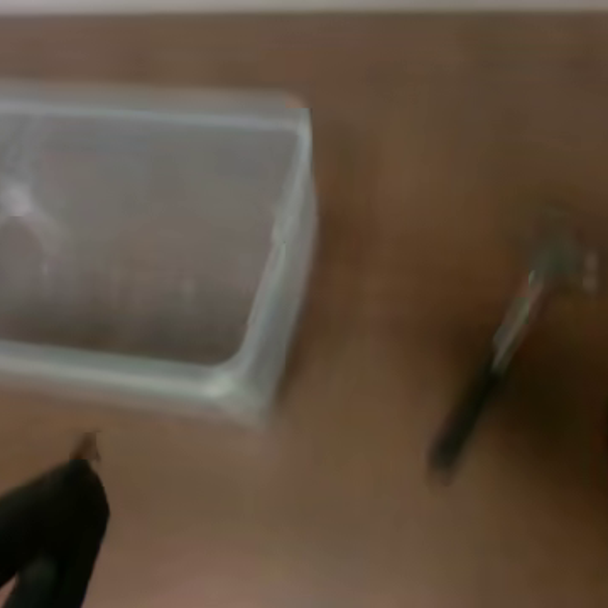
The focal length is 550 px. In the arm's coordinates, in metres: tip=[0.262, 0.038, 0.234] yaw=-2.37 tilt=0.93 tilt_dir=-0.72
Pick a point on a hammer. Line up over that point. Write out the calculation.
Hammer: at (510, 345)
Going straight down, the gripper lands at: (406, 569)
Gap right in the image ≈ 0.072 m
Gap up in the image ≈ 0.133 m
Image right, in the arm's axes = (cos(yaw), sin(yaw)) = (cos(-2.37), sin(-2.37)) = (-0.717, -0.697)
Image up, in the arm's axes = (-sin(yaw), cos(yaw)) = (0.697, -0.717)
Move = gap right · image right + gap up · image up = 0.072 · (-0.717, -0.697) + 0.133 · (0.697, -0.717) = (0.041, -0.146) m
Target = tip + move = (0.262, 0.038) + (0.041, -0.146) = (0.303, -0.108) m
Distance to move = √(0.041² + (-0.146)²) = 0.152 m
Lined up before the move (within 0.02 m)? 0.152 ≥ 0.02, so no
